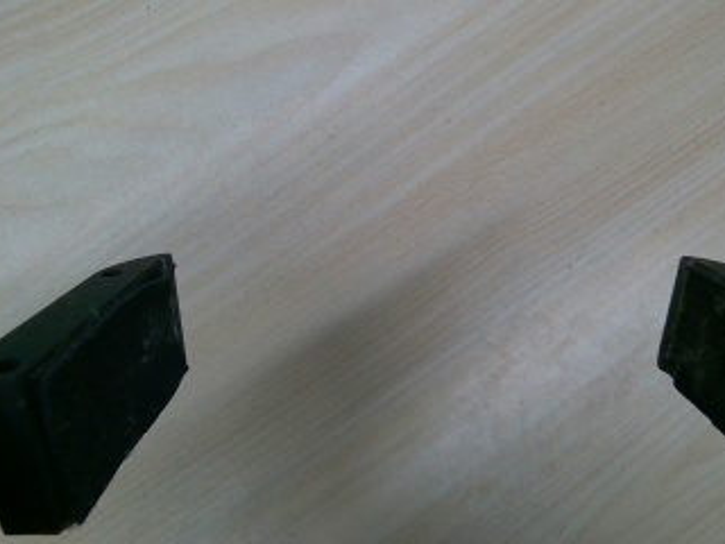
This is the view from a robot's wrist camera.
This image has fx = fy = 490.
Q1. What's the depth of the spot at x=277, y=289 in this frame?
A1. about 153 mm

Q2. How much distance lies between the spot at x=193, y=431 and the spot at x=717, y=381, point to point?
A2. about 132 mm

Q3. what is distance between the spot at x=694, y=153 and the spot at x=275, y=241
A3. about 148 mm

Q4. Looking at this photo, what's the depth of the spot at x=694, y=153?
A4. about 166 mm

Q5. Distance of the spot at x=193, y=431 from the lens?
A5. about 147 mm

Q6. what is distance of the spot at x=508, y=105 to the camera
A6. about 163 mm

Q7. Any idea how far the spot at x=277, y=289 is from the spot at x=352, y=409?
A7. about 43 mm

